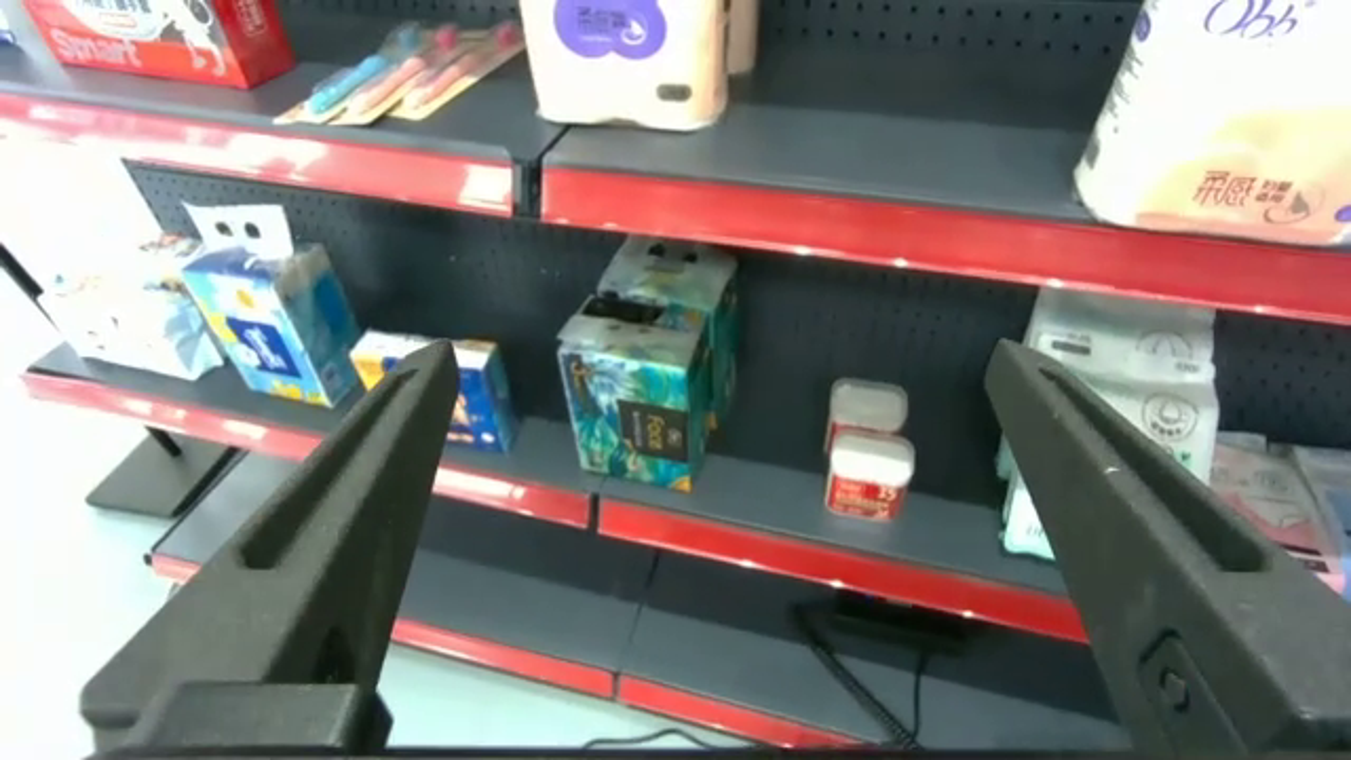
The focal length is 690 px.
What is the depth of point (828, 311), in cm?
83.3
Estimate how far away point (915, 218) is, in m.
0.452
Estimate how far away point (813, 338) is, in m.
0.860
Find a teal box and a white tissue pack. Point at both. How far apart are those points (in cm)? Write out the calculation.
Teal box: pixel (275, 307), depth ≈ 75.3 cm
White tissue pack: pixel (625, 53), depth ≈ 50.6 cm
Gap across the image ≈ 43.1 cm
Depth gap = 75.3 - 50.6 = 24.7 cm
Straight-line distance = √(gap across the image² + depth gap²) = √(43.1² + 24.7²) = 49.7 cm
